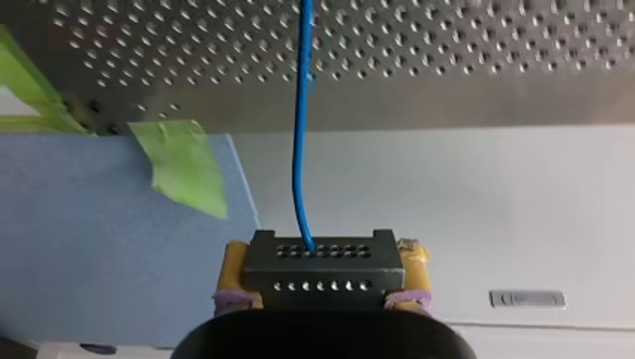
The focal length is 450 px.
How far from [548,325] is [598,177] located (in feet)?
1.434

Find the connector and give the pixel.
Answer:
[322,271]

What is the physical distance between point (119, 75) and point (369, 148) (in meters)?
0.228

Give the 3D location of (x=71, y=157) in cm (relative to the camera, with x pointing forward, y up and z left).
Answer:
(48.3, 3.7, 26.5)

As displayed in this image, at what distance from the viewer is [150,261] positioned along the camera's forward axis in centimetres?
62.4

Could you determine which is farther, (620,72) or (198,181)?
(198,181)

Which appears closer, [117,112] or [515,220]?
[117,112]

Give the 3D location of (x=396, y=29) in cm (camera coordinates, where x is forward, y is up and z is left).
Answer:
(31.7, 11.4, -5.4)

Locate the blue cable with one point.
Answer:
(303, 112)

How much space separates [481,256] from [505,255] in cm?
3.0

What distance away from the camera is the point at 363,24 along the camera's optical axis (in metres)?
0.316

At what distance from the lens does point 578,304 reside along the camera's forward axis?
719 millimetres

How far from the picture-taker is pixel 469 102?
1.218 ft

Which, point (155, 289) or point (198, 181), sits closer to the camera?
point (198, 181)

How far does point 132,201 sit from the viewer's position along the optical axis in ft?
1.753

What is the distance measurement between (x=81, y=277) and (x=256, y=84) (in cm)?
47.4

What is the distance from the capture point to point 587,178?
0.456 metres

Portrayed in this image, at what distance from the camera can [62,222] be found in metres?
0.571

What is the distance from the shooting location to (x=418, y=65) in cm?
34.2
